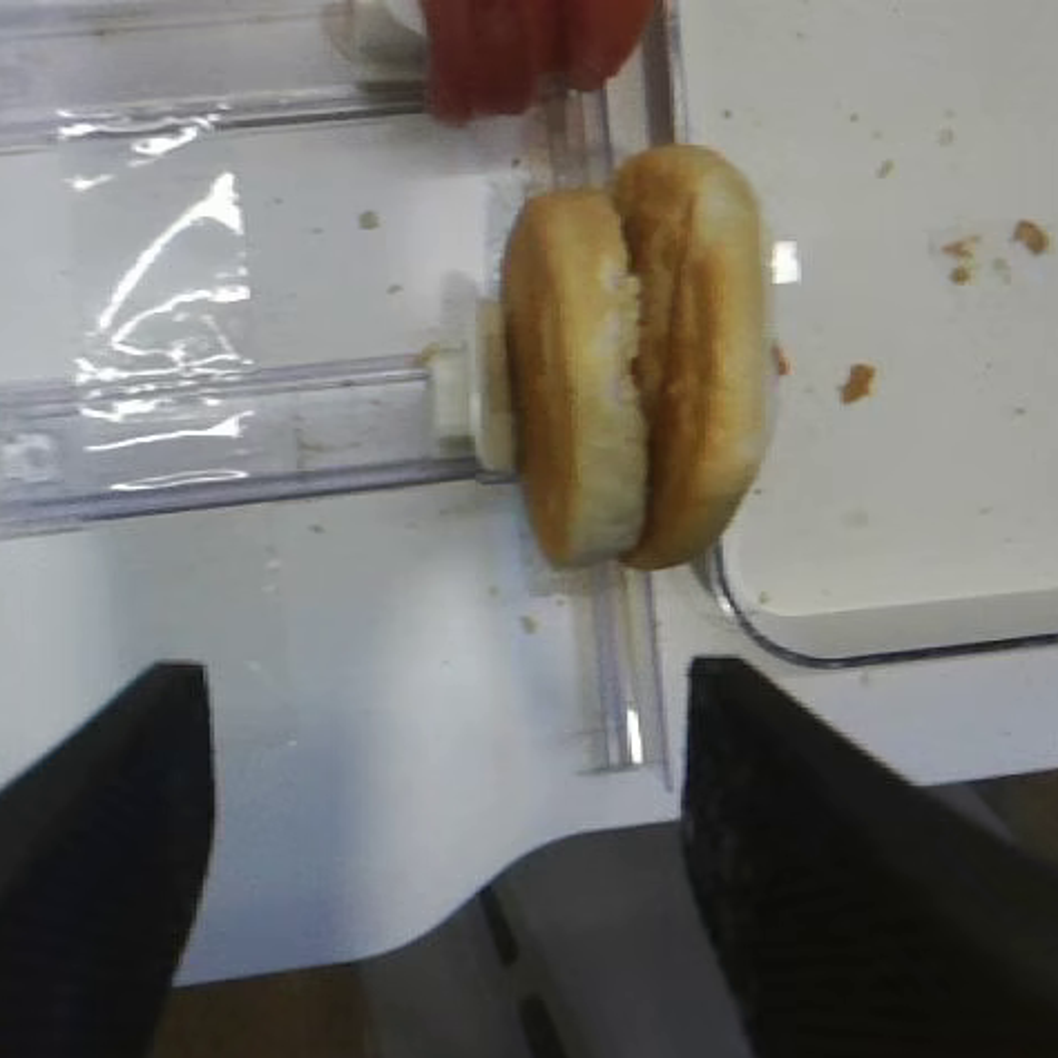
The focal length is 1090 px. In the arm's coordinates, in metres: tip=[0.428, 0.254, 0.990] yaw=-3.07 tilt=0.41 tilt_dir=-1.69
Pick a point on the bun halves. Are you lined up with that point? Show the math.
Bun halves: pixel (639, 356)
Going straight down, the gripper lands at: (388, 604)
Error right in the image ≈ 0.049 m
Error up in the image ≈ 0.057 m
Image right, in the arm's axes = (cos(yaw), sin(yaw)) = (cos(-3.07), sin(-3.07)) = (-0.997, -0.072)
Image up, in the arm's axes = (-sin(yaw), cos(yaw)) = (0.072, -0.997)
Move = error right × image right + error up × image up = 0.049 × (-0.997, -0.072) + 0.057 × (0.072, -0.997) = (-0.045, -0.060) m
New position = tip + move = (0.428, 0.254) + (-0.045, -0.060) = (0.383, 0.194) m
Length of the move = √((-0.045)² + (-0.060)²) = 0.075 m
Lined up (within 0.02 m)? 0.075 ≥ 0.02, so no
